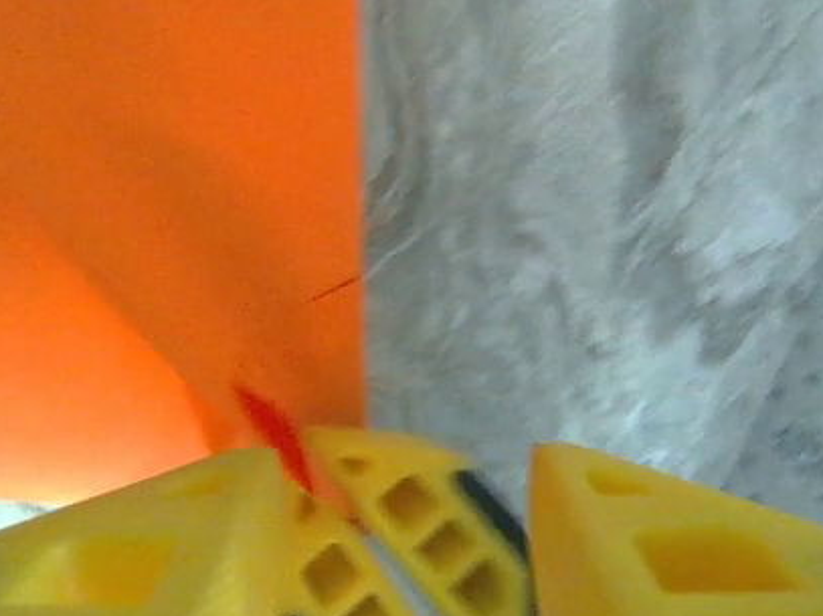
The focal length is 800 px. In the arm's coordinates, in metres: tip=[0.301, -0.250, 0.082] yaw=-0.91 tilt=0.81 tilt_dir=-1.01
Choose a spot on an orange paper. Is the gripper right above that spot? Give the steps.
Orange paper: at (59, 79)
Spot straight below the gripper: (93, 247)
Error right in the picture ≈ 0.001 m
Error up in the picture ≈ 0.030 m
Picture right, in the arm's axes = (cos(yaw), sin(yaw)) = (cos(-0.91), sin(-0.91)) = (0.614, -0.790)
Picture up, in the arm's axes = (-sin(yaw), cos(yaw)) = (0.790, 0.614)
Move = error right × picture right + error up × picture up = 0.001 × (0.614, -0.790) + 0.030 × (0.790, 0.614) = (0.024, 0.018) m
New position = tip + move = (0.301, -0.250) + (0.024, 0.018) = (0.325, -0.232) m
Distance to move = √(0.024² + 0.018²) = 0.030 m
Lined up (within 0.02 m)? 0.030 ≥ 0.02, so no
